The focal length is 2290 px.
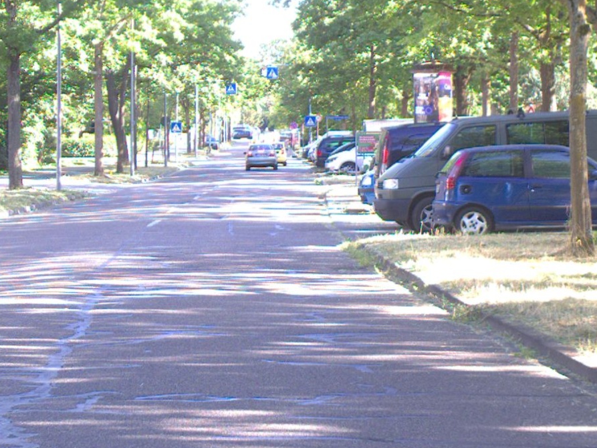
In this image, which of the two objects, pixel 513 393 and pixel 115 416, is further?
pixel 513 393

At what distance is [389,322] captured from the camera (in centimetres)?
1997

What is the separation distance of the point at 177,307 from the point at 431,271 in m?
5.54

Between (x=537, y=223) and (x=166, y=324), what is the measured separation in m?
15.4

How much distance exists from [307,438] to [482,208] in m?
22.5

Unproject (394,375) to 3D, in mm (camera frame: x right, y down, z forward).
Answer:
(643, 1007, 15418)

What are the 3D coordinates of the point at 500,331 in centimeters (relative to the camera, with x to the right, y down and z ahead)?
(166, 88, 1901)

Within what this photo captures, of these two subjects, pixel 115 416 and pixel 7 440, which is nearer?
pixel 7 440

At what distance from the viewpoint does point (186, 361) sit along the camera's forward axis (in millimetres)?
16063

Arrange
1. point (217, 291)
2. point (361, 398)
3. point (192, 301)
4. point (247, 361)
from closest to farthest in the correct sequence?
point (361, 398), point (247, 361), point (192, 301), point (217, 291)

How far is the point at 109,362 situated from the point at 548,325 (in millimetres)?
4186

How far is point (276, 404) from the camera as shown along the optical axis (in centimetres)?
1353

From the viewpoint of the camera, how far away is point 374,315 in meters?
20.7

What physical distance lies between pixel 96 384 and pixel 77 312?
20.5 ft

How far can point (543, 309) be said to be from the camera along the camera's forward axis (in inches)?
774

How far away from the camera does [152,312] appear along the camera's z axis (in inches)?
820

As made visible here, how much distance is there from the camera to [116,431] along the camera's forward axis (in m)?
12.1

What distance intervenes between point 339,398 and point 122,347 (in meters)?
3.85

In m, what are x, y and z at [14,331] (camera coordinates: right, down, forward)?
(-2.31, 0.87, 18.61)

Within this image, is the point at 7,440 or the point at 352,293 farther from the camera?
the point at 352,293

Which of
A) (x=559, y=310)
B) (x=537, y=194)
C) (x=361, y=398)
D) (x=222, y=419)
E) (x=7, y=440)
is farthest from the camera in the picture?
(x=537, y=194)

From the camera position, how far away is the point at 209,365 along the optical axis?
15.8 metres

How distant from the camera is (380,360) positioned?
16.5 meters
